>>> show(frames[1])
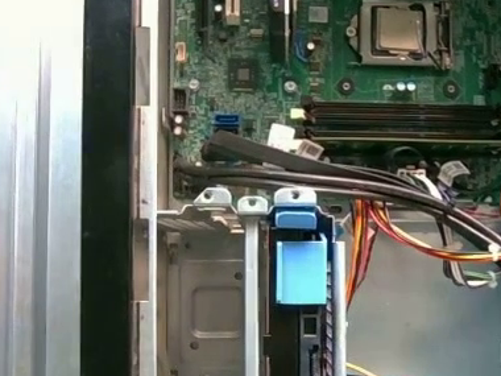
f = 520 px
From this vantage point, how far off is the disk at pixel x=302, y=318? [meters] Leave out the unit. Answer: 0.214
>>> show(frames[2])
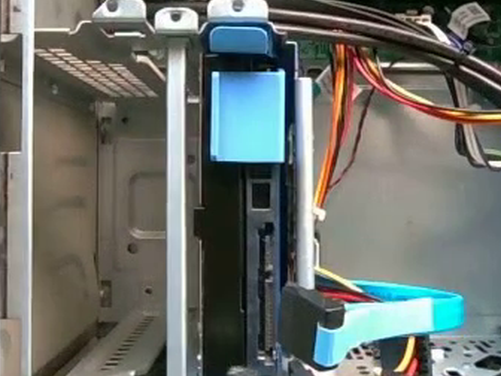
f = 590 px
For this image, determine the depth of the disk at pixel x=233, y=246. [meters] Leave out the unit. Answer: 0.174
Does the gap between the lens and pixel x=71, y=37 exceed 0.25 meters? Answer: no
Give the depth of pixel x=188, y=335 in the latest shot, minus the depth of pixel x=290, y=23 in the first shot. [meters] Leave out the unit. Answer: -0.134
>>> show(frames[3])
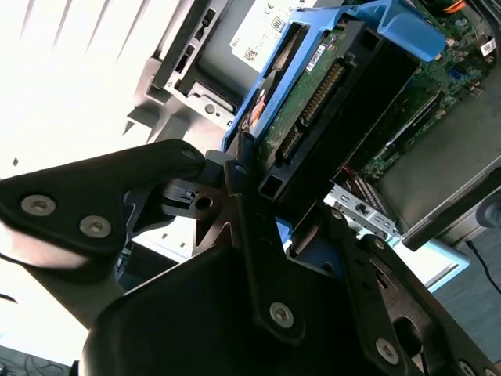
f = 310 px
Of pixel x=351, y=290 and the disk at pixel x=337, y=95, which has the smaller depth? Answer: pixel x=351, y=290
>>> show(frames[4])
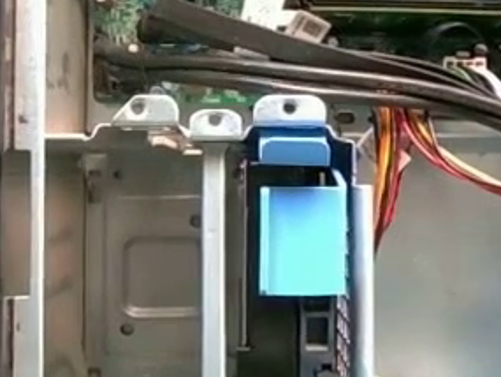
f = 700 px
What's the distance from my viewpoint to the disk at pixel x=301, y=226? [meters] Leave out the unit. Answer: 0.167
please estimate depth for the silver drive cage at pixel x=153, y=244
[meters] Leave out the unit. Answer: 0.322
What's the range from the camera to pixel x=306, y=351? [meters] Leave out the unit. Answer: 0.172
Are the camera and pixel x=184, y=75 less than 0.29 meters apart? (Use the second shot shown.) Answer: yes
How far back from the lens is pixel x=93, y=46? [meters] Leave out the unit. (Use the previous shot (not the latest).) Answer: 0.422
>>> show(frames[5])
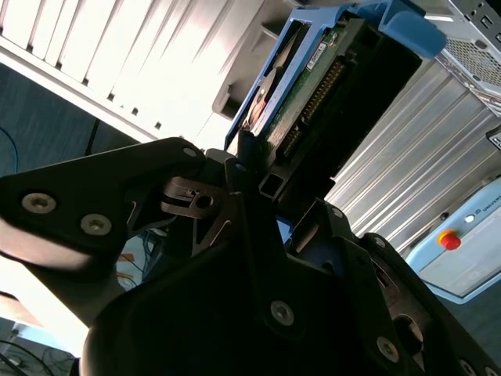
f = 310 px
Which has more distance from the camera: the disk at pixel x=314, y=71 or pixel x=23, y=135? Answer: pixel x=23, y=135
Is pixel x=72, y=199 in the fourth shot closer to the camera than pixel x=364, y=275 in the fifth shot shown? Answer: no
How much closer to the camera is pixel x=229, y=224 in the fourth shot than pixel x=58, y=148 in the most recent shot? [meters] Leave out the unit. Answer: 1.207
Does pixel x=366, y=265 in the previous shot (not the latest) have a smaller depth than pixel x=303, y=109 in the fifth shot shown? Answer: no
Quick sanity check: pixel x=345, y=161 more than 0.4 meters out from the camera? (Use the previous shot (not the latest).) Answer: no
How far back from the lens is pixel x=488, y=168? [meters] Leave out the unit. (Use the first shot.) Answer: 0.356
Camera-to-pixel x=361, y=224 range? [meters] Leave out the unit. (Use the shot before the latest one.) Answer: 0.176
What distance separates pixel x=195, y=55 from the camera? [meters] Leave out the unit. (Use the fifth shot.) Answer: 0.436
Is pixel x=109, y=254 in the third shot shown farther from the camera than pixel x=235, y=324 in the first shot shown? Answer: no
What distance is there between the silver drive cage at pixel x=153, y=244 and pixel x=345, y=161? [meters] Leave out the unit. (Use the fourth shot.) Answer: 0.167
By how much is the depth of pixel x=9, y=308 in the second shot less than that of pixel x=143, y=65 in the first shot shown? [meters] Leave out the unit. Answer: 0.054
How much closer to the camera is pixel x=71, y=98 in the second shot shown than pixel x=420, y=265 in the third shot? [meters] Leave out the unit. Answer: 0.323
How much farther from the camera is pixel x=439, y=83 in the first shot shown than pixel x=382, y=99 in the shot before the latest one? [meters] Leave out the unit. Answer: 0.125
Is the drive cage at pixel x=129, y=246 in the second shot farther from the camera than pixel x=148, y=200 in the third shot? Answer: yes
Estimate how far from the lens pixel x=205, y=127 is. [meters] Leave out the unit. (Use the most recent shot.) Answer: 0.492
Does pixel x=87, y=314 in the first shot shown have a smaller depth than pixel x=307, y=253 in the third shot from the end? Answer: no
